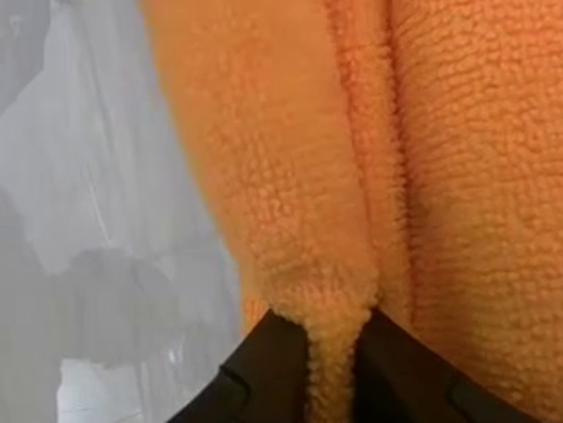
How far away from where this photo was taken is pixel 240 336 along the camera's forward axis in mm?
117

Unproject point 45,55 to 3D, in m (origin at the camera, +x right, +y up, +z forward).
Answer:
(-0.062, 0.041, 0.149)

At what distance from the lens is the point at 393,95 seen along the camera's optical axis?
10.1 cm

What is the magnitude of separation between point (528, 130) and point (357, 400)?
4.9 cm

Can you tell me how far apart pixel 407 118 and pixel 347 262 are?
0.090 ft

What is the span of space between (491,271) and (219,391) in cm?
4.8

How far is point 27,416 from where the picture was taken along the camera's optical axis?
0.544 feet

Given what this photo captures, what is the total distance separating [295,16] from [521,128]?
4.0 cm

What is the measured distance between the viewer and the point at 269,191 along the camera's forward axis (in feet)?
0.301

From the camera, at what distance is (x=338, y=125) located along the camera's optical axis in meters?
0.094

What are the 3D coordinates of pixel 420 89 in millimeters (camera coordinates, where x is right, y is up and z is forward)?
(23, 20, 96)

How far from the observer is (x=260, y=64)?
0.309 feet

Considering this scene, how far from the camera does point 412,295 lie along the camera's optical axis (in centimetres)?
10.1

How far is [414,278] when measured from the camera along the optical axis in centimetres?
10.0

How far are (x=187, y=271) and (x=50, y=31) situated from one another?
7.3 cm

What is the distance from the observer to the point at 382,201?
0.099 meters

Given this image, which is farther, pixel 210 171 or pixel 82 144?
pixel 82 144

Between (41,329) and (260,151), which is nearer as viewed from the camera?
(260,151)

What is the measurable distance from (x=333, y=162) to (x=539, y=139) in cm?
3.1

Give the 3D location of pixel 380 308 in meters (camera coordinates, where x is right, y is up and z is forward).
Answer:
(0.017, -0.016, 0.098)

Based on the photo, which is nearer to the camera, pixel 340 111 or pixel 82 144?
pixel 340 111
